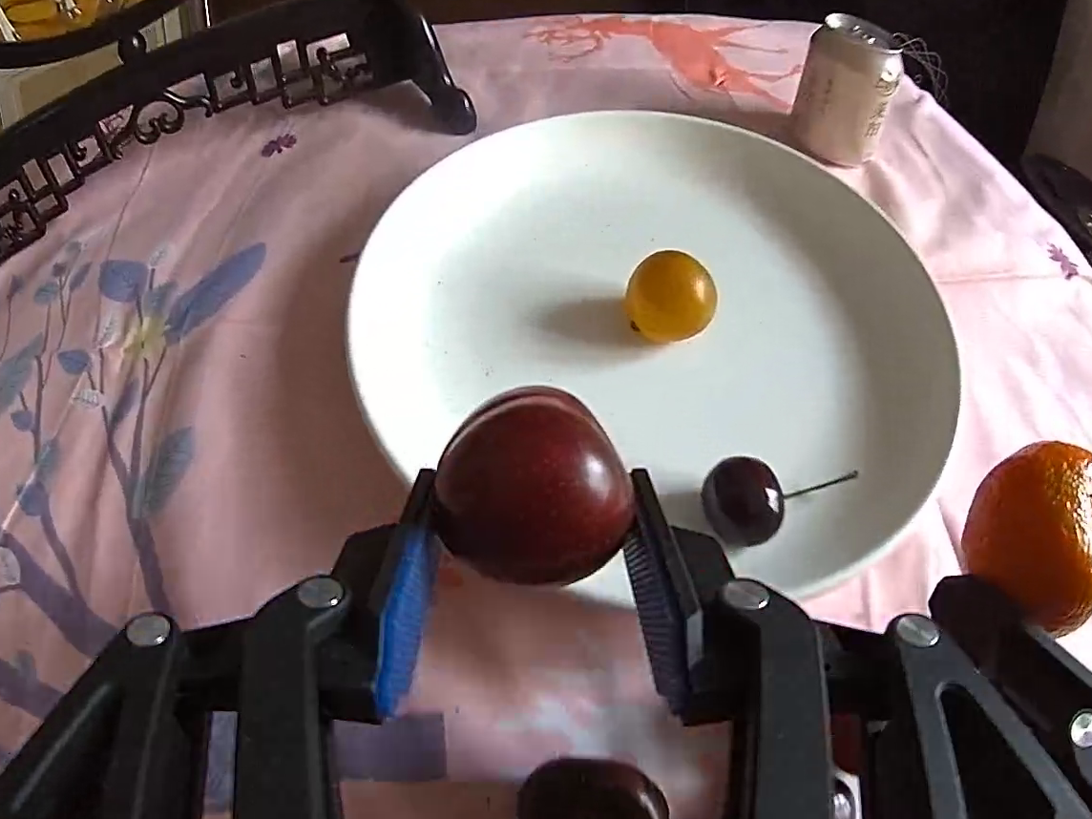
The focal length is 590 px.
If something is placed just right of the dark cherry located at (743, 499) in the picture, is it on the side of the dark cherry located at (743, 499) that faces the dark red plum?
no

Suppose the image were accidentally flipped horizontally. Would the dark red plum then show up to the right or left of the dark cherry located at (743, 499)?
right

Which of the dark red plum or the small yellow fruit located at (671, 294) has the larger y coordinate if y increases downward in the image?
the dark red plum

